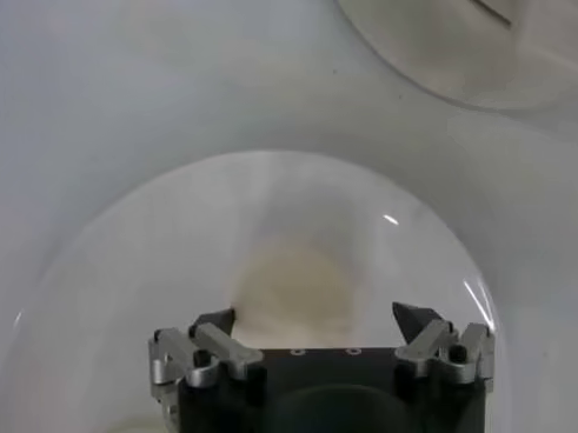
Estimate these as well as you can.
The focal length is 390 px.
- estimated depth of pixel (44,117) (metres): 0.239
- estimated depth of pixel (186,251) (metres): 0.239
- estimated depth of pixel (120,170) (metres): 0.245
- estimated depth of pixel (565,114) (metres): 0.309
